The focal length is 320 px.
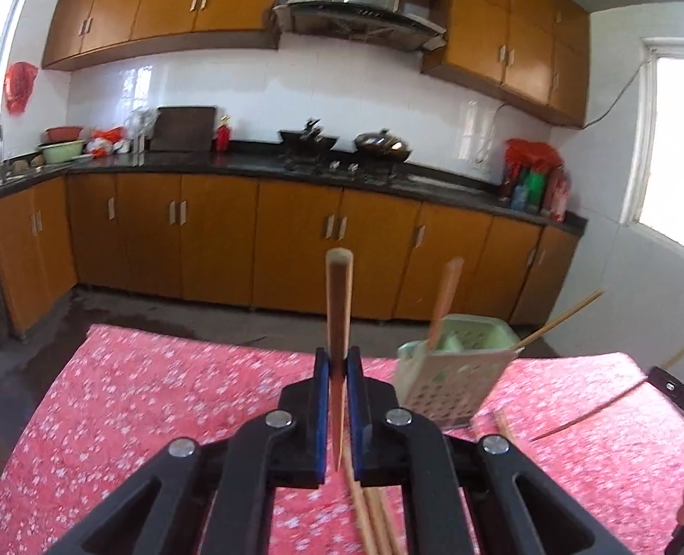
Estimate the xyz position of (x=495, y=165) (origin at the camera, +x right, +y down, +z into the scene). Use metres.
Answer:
(1.063, -0.775, 1.892)

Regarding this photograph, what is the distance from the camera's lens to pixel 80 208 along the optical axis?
121.2 cm

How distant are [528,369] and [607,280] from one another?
1430 mm

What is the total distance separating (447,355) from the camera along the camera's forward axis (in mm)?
285

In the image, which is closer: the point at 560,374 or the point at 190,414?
the point at 190,414

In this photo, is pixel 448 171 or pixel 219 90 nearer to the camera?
pixel 219 90

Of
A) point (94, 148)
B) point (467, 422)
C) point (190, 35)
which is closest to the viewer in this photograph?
point (467, 422)

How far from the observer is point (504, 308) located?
171.5 cm

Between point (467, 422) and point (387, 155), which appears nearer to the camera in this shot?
point (467, 422)

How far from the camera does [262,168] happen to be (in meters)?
1.298

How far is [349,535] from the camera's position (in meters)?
0.219

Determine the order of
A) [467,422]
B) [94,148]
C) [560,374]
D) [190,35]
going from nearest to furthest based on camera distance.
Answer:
[467,422], [560,374], [190,35], [94,148]

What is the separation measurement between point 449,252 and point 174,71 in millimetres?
1959

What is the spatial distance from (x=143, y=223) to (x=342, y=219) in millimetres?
972

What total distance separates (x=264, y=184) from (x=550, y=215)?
1.667 m

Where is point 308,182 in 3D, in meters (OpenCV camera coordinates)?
(-0.142, -0.411, 1.313)

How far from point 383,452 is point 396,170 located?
1.897 metres

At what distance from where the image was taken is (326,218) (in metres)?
1.391

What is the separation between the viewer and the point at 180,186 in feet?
4.099

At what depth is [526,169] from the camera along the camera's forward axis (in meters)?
1.738

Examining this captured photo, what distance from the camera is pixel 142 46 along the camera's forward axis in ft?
3.786

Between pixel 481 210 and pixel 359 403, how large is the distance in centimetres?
156.3

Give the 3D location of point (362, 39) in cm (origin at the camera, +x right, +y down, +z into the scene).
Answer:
(12.1, -132.5, 138.4)
